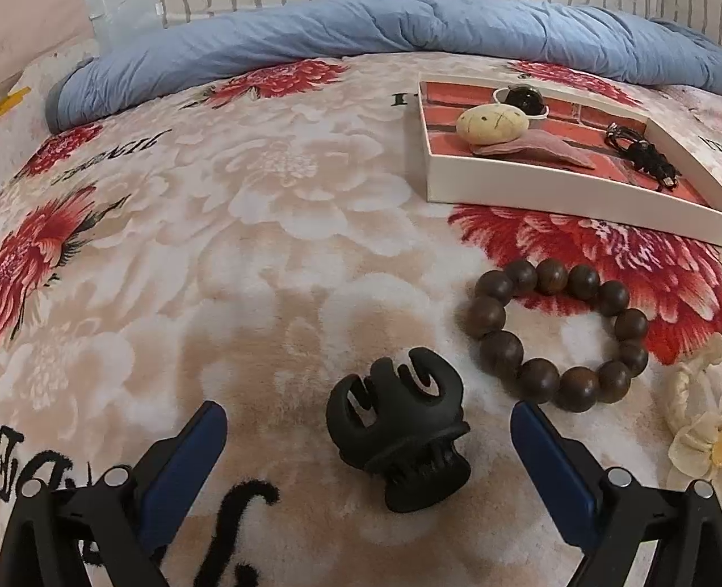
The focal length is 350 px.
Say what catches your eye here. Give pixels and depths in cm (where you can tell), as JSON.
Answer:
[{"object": "cream flower scrunchie", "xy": [714, 415]}, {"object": "brown bead bracelet", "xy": [553, 336]}, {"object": "tray", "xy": [582, 206], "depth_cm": 20.2}]

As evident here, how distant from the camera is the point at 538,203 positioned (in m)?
0.208

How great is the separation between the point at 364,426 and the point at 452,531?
0.052 meters

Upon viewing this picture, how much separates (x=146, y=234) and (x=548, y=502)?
0.935 feet

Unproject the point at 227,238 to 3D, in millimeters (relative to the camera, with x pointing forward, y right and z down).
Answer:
(214, -86, -36)

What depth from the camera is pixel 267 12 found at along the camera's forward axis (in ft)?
1.923

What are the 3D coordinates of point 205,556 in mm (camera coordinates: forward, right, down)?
(95, -60, 98)

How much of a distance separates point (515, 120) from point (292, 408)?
25.3 cm

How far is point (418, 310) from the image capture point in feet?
0.549

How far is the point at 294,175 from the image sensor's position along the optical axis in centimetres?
26.1

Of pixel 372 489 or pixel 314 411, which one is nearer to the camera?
pixel 372 489

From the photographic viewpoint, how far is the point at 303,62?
58.3cm

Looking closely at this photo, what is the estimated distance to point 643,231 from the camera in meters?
0.201

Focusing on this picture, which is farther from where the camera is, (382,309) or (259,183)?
(259,183)

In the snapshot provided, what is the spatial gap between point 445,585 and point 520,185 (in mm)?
217

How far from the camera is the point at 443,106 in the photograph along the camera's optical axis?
35.5 centimetres

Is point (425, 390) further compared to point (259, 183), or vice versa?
point (259, 183)

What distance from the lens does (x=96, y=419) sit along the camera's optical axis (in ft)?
0.434
